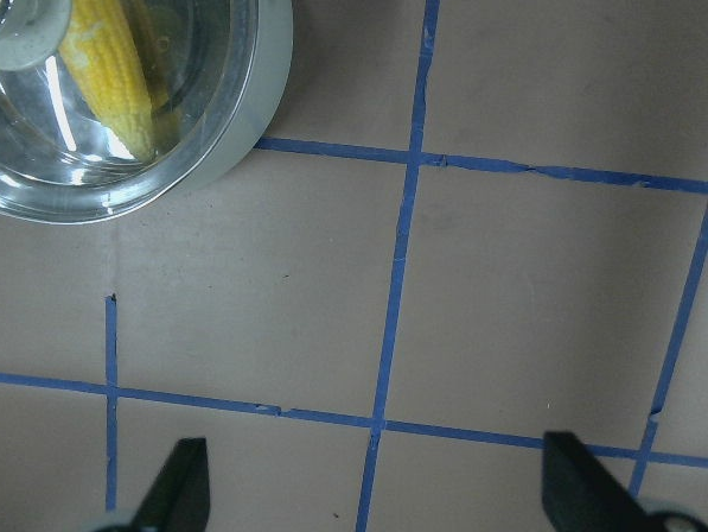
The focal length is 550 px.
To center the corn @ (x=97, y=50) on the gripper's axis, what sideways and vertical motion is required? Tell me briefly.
You'd go 16 cm to the left and 16 cm up.
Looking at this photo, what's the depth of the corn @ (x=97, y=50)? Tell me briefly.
The camera is 35 cm from the corn @ (x=97, y=50).
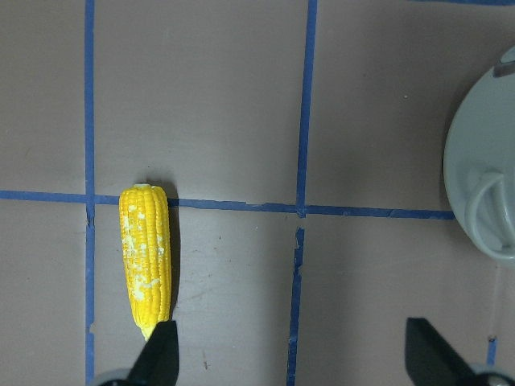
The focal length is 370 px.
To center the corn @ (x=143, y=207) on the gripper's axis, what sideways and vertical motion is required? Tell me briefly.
You'd go 13 cm to the left and 2 cm up.
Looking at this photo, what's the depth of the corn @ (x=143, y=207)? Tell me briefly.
The camera is 38 cm from the corn @ (x=143, y=207).
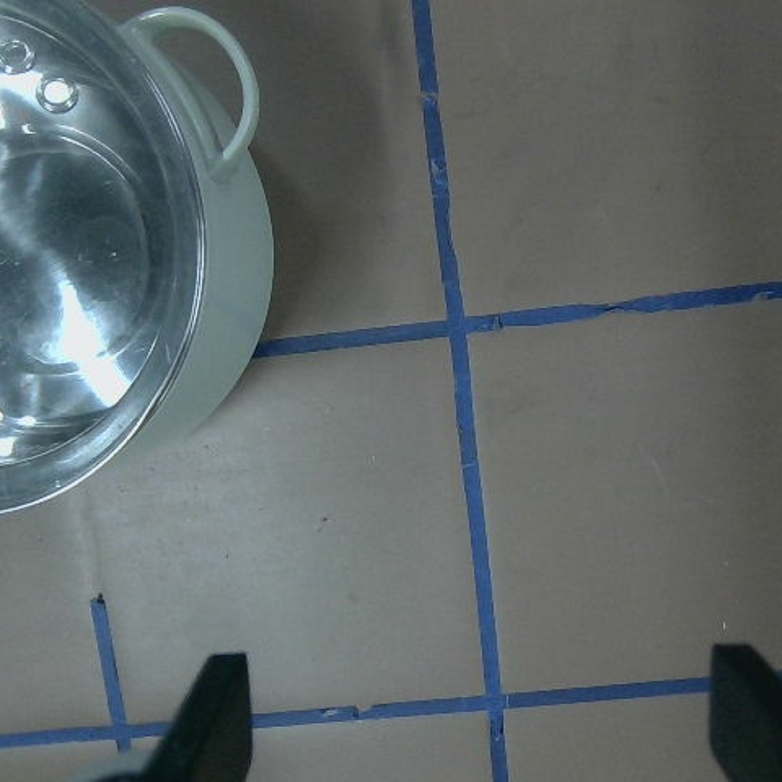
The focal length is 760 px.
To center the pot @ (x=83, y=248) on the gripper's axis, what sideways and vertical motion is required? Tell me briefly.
You'd go 19 cm to the left and 11 cm up.
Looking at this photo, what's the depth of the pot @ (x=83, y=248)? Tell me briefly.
The camera is 41 cm from the pot @ (x=83, y=248).
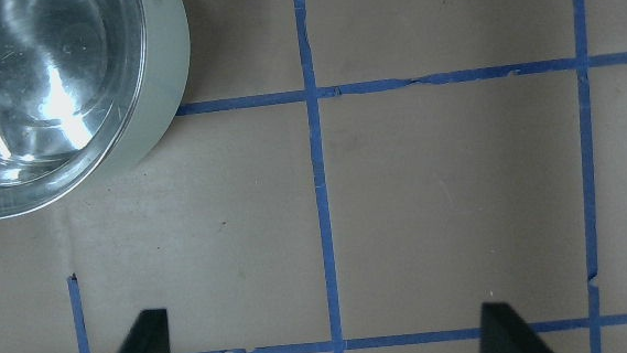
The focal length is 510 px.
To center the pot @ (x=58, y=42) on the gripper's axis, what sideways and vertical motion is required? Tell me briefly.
You'd go 20 cm to the left and 10 cm up.
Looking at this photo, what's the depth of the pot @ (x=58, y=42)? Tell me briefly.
The camera is 42 cm from the pot @ (x=58, y=42).
